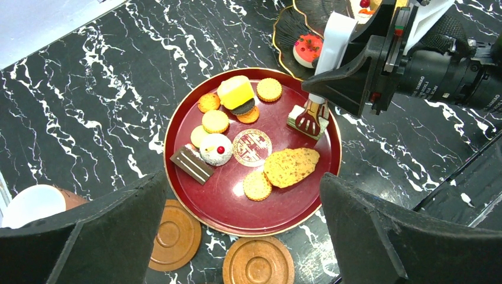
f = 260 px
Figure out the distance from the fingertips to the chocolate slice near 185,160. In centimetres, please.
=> 28.3
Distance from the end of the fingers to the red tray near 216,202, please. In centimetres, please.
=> 29.4
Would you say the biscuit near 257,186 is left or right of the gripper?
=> right
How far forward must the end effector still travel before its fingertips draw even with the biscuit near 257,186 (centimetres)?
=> 13.6
